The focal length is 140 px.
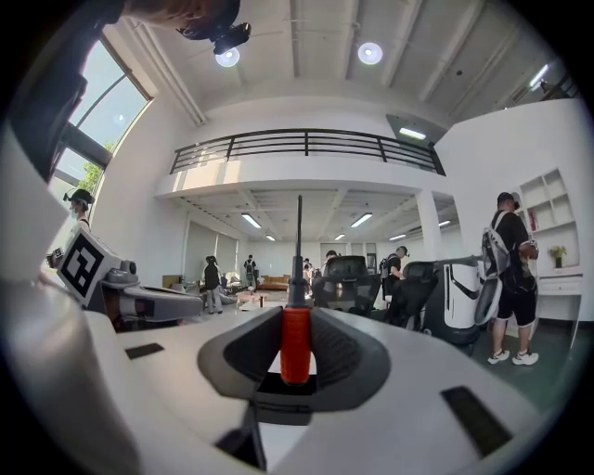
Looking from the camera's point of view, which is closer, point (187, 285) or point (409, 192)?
point (409, 192)

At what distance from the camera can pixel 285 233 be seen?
19.538ft

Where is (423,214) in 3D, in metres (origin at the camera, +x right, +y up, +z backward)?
(2.281, 0.412, -2.041)

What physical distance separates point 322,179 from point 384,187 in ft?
3.86

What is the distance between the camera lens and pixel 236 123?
2697 millimetres

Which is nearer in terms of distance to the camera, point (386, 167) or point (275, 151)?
point (386, 167)

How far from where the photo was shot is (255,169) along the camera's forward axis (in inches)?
83.46

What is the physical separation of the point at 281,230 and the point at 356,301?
4.90m

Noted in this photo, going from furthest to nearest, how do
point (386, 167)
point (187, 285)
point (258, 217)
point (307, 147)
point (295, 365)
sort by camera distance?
point (258, 217) → point (187, 285) → point (307, 147) → point (386, 167) → point (295, 365)

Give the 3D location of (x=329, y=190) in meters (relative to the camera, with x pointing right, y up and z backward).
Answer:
(0.651, 0.982, -2.818)

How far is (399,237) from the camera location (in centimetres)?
499.9

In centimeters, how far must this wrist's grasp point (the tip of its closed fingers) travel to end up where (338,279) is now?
90.6

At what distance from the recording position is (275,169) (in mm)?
2107

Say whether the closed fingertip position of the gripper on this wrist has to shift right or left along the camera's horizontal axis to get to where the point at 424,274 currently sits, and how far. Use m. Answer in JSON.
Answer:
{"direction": "right", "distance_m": 1.004}

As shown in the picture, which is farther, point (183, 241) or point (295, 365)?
point (183, 241)

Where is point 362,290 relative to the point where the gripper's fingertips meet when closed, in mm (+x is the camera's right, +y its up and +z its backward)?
(464, -333, -814)

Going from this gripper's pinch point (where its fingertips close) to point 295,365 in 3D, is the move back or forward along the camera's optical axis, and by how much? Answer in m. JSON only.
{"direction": "back", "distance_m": 0.020}

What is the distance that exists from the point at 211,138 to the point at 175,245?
9.132 feet

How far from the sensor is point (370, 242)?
5.76 m

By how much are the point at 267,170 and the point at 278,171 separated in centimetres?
18.7

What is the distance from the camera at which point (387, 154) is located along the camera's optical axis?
2.40m

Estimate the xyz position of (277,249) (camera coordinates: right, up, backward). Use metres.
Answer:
(-0.954, -0.517, -6.019)

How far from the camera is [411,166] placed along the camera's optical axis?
241.2cm

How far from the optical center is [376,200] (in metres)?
3.17

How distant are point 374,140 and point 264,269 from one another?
5848 millimetres

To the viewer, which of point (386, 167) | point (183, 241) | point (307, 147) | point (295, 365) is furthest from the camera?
point (183, 241)

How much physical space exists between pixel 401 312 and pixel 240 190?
9.691ft
